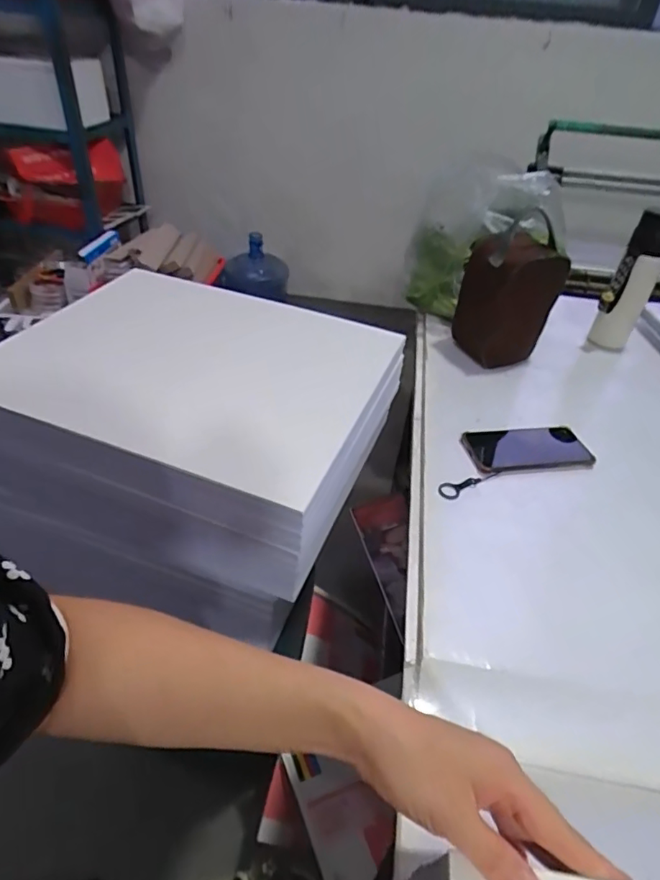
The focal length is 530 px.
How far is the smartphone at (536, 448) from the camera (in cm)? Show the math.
Edge pixels: (468, 455), (587, 448)
Physical span parallel to the image plane ≈ 16.3 cm
Apparent span = sqrt((587 - 468)^2 + (455 - 448)^2) = 119 px
Depth = focal length * physical span / apparent span = 530 * 16.3 / 119 = 72.6 cm
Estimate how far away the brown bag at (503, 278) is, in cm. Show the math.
Edge pixels: (544, 211), (472, 360)
Physical span parallel to the image plane ≈ 27.5 cm
Apparent span = sqrt((544 - 472)^2 + (360 - 211)^2) = 165 px
Depth = focal length * physical span / apparent span = 530 * 27.5 / 165 = 88.3 cm
